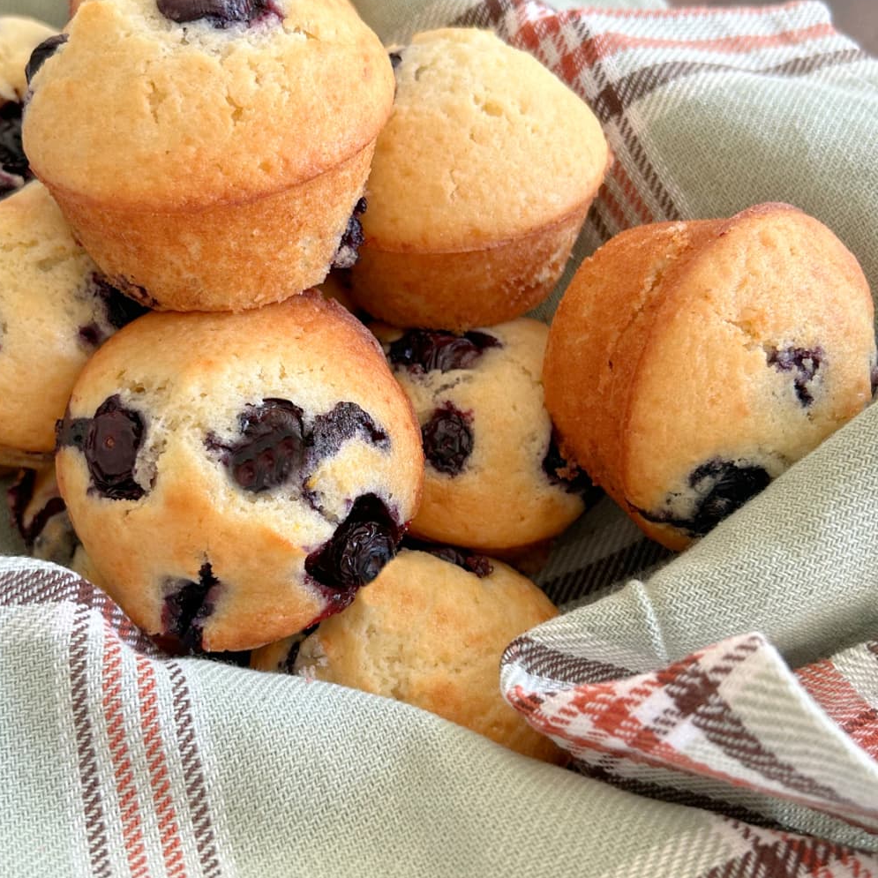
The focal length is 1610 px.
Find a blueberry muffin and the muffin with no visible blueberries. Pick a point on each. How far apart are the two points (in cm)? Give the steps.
Blueberry muffin: at (238, 469), depth ≈ 29.2 cm
Muffin with no visible blueberries: at (474, 185), depth ≈ 32.8 cm
Difference in the image plane ≈ 7.3 cm
Depth difference = 32.8 − 29.2 = 3.6 cm
Distance = √(difference in the image plane² + depth difference²) = √(7.3² + 3.6²) = 8.1 cm
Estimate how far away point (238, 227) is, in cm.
29.7
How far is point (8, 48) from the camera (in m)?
0.369
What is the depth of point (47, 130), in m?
0.301
